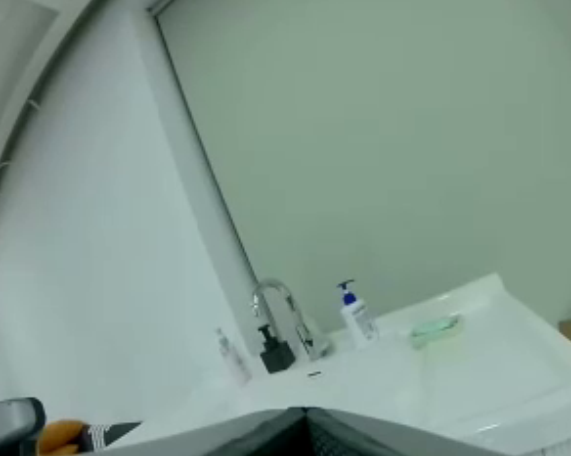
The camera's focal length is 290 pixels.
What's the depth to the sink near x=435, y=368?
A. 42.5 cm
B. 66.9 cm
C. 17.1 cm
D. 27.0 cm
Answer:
A
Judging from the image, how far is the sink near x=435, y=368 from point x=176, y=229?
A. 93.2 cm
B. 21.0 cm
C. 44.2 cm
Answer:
A
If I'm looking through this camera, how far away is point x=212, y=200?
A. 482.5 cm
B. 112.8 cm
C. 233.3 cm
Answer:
B
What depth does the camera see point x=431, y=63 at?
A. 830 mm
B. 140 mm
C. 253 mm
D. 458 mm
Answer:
A
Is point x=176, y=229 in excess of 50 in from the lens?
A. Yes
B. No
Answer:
B
